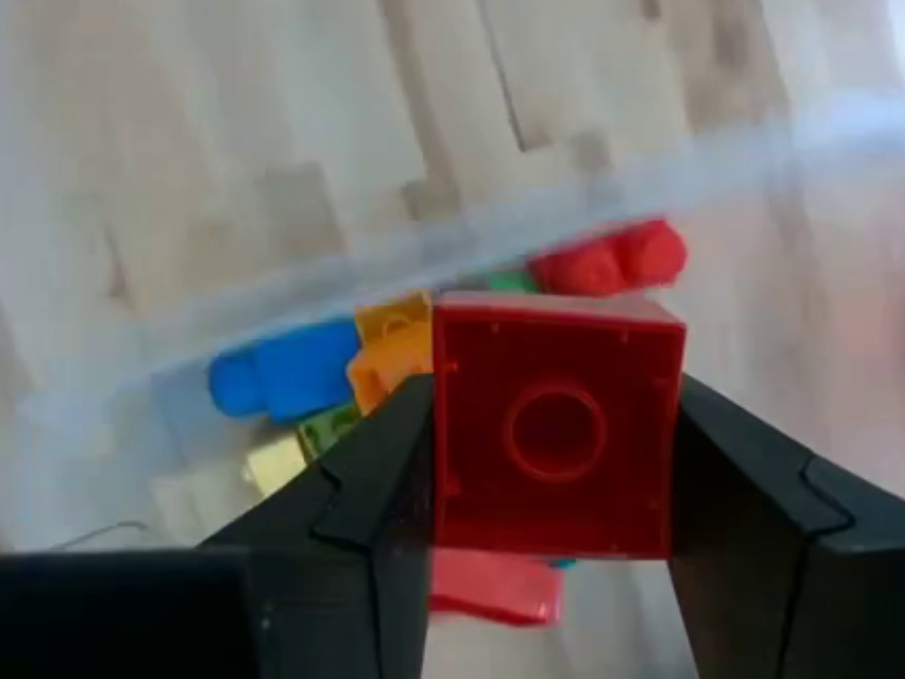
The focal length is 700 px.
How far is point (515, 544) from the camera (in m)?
0.087
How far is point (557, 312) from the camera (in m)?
0.082
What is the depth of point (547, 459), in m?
0.085
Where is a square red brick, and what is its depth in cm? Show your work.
Pixel: (555, 363)
Endpoints: (436, 423), (672, 427)
Size in the image = √((672 - 436)² + (427 - 423)²) = 236 px
True size ≈ 2.9 cm
Distance = focal length · true size / size in the image = 700 · 2.9 / 236 = 8.6 cm
